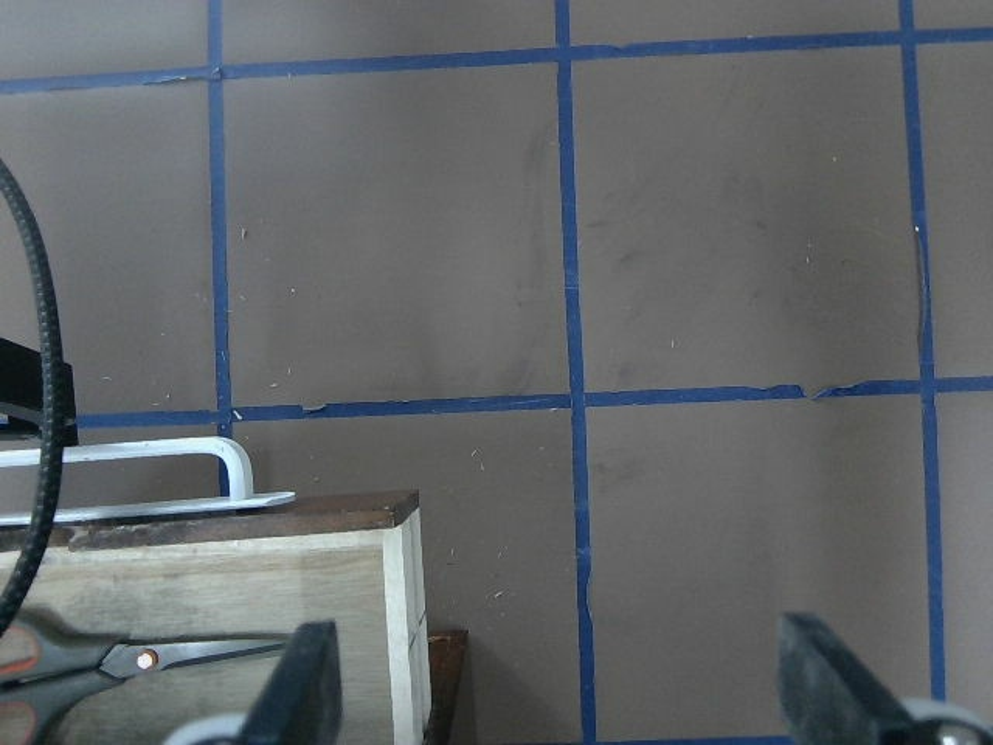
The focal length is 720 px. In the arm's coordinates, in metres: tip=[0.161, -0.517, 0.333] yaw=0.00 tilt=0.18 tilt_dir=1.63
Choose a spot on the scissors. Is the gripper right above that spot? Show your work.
Scissors: at (53, 668)
Going straight down, the gripper lands at: (529, 495)
Error right in the image ≈ -0.243 m
Error up in the image ≈ -0.070 m
Image right, in the arm's axes = (cos(yaw), sin(yaw)) = (cos(0.00), sin(0.00)) = (1.000, 0.000)
Image up, in the arm's axes = (-sin(yaw), cos(yaw)) = (0.000, 1.000)
Move = error right * image right + error up * image up = -0.243 * (1.000, 0.000) + (-0.070) * (0.000, 1.000) = (-0.243, -0.070) m
Goal = tip + move = (0.161, -0.517) + (-0.243, -0.070) = (-0.082, -0.587) m
Length of the move = sqrt((-0.243)^2 + (-0.070)^2) = 0.253 m
Lined up (within 0.02 m)? 0.253 >= 0.02, so no
